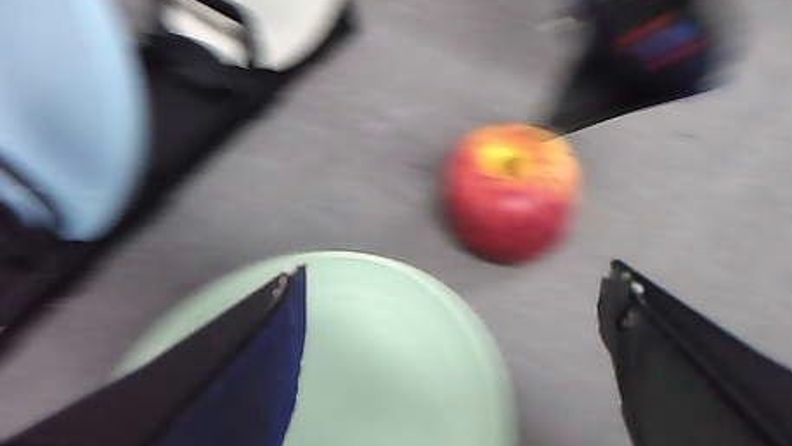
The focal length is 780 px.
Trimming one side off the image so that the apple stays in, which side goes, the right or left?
left
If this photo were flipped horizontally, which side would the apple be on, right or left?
left
